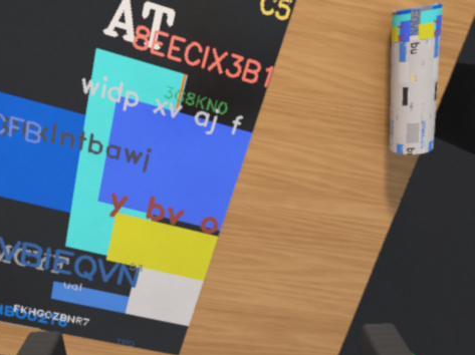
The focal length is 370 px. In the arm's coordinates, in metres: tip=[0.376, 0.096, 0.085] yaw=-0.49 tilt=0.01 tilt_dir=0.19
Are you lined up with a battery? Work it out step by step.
Battery: at (414, 77)
Where the gripper would land: (208, 169)
Offset right in the picture ≈ 0.099 m
Offset up in the picture ≈ 0.053 m
Picture right, in the arm's axes = (cos(yaw), sin(yaw)) = (cos(-0.49), sin(-0.49)) = (0.882, -0.471)
Picture up, in the arm's axes = (-sin(yaw), cos(yaw)) = (0.471, 0.882)
Move = offset right × picture right + offset up × picture up = 0.099 × (0.882, -0.471) + 0.053 × (0.471, 0.882) = (0.112, 0.000) m
Goal = tip + move = (0.376, 0.096) + (0.112, 0.000) = (0.488, 0.096) m
Distance to move = √(0.112² + 0.000²) = 0.112 m
Lined up (within 0.02 m)? 0.112 ≥ 0.02, so no
